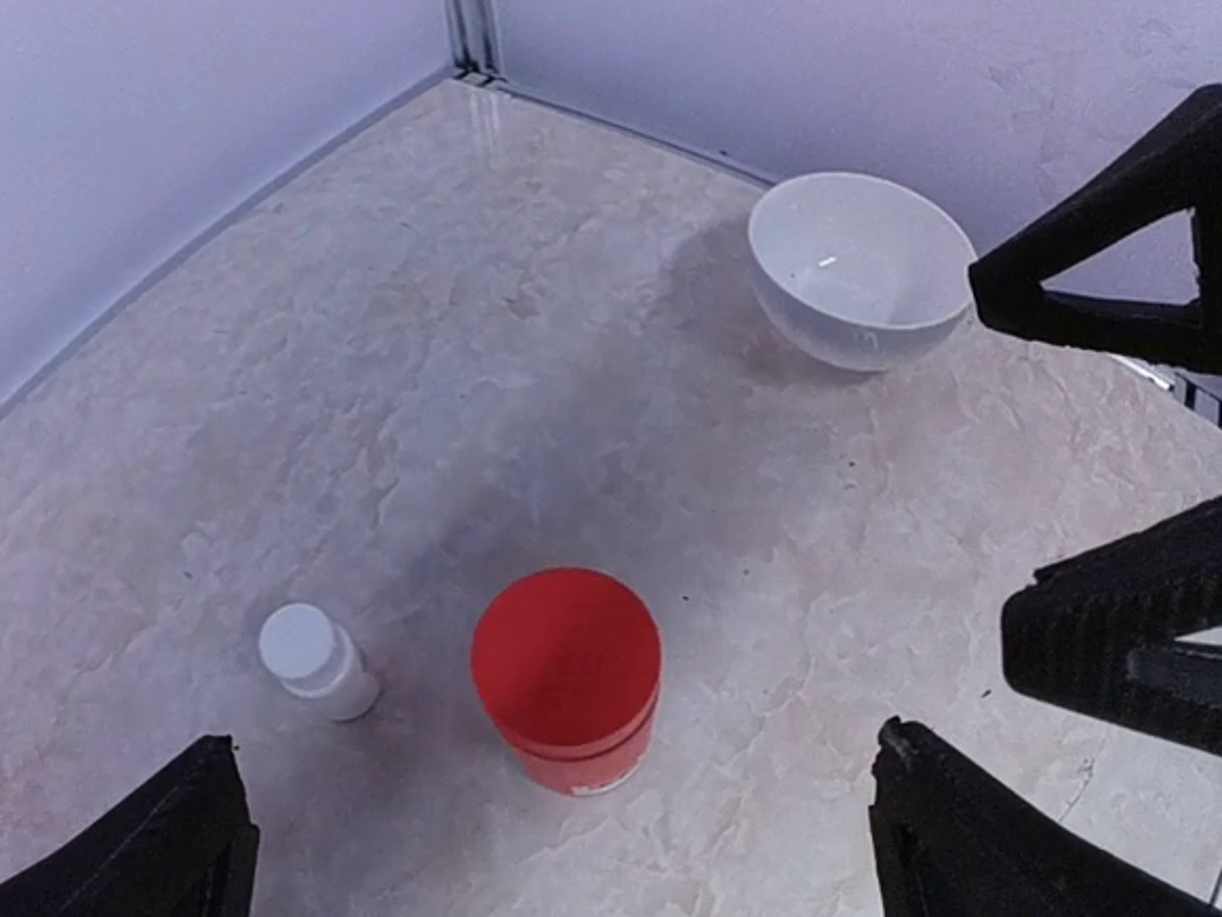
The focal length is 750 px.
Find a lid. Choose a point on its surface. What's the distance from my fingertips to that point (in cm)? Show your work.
Where the fingertips would meet: at (559, 780), depth ≈ 9.4 cm
Lid: at (569, 641), depth ≈ 19.1 cm
Forward = object depth - fingertip depth = 19.1 - 9.4 = 9.7 cm
Right of the fingertips ≈ 0.4 cm
Down from the fingertips ≈ 1.0 cm
Total distance = sqrt(forward^2 + right^2 + down^2) = sqrt(9.7^2 + 0.4^2 + 1.0^2) = 9.8 cm
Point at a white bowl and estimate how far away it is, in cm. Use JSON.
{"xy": [858, 262], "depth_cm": 37.2}
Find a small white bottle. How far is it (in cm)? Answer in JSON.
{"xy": [306, 648], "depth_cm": 24.6}
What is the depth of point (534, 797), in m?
0.261
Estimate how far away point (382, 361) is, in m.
0.400
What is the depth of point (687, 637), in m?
0.295
